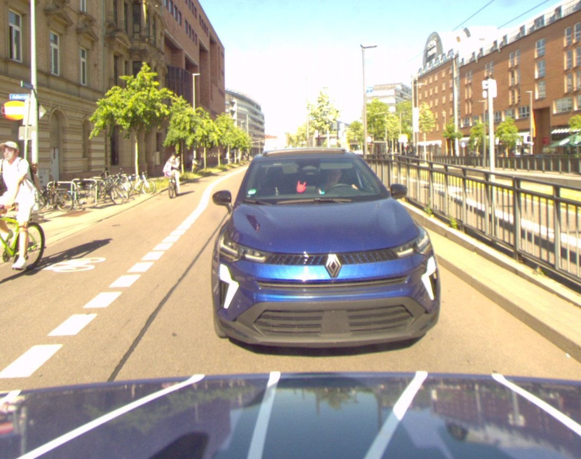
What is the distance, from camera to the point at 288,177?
468 centimetres

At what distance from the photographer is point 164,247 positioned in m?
8.22

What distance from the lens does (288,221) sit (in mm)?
3852

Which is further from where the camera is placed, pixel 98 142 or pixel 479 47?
pixel 479 47

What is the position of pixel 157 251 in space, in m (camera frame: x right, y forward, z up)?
(-2.41, 7.90, -0.37)

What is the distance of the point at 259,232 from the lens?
3.57 metres

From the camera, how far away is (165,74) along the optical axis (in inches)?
1369

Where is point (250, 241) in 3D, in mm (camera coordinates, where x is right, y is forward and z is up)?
(-322, 3433, -77)

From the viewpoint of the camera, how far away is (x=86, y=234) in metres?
10.1

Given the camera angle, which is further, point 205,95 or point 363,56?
point 205,95

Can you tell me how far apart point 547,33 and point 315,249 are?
6474 cm

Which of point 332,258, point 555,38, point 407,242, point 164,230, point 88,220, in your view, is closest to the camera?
point 332,258

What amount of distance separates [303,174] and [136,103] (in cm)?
1849

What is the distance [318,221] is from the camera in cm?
382

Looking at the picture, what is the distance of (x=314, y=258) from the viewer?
122 inches

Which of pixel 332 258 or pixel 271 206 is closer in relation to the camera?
pixel 332 258

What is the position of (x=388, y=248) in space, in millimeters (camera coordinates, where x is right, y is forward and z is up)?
(710, 3269, -122)

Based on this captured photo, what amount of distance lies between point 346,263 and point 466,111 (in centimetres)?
8498

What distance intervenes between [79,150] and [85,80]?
4.03 meters

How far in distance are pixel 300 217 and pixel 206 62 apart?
2429 inches

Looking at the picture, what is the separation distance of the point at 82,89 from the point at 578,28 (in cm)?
5645

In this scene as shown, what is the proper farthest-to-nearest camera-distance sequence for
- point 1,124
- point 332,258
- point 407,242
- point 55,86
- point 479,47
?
point 479,47
point 55,86
point 1,124
point 407,242
point 332,258

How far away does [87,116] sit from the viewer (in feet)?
72.0
